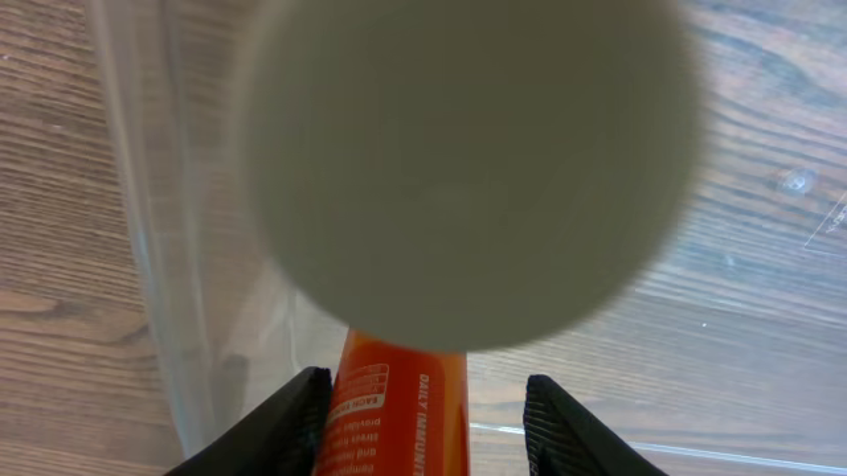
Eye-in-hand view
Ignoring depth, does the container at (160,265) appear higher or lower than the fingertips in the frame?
higher
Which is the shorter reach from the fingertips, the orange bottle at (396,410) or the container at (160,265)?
the orange bottle
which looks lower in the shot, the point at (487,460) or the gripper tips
the point at (487,460)
